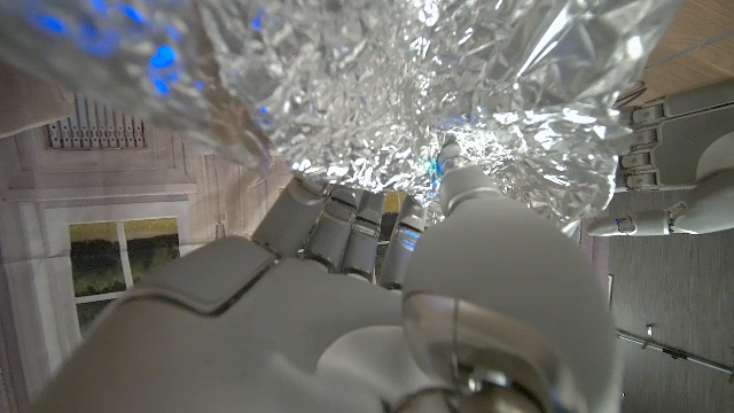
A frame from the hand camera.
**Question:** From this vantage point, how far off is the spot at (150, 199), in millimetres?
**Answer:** about 472 mm

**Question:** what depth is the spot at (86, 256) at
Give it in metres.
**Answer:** about 0.448 m

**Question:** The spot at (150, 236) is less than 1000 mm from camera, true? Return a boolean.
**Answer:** true

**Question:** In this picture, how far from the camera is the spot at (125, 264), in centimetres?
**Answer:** about 46.6 cm

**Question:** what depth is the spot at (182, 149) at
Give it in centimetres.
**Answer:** about 48.3 cm

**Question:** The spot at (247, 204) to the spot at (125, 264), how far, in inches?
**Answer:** about 9.0 in

